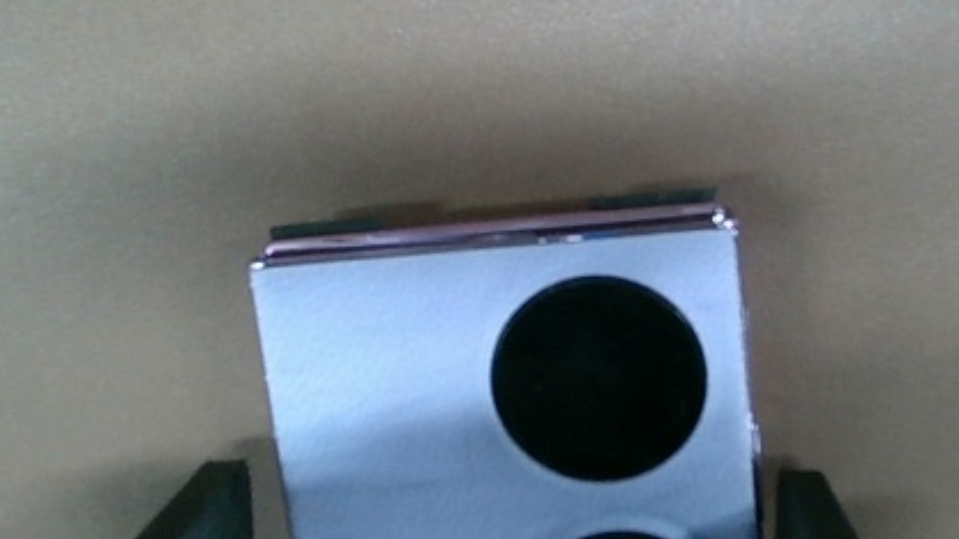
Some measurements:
According to the wrist camera, the lilac phone located at (519, 471) sits relative to the claw's center line at 1.5 centimetres up.
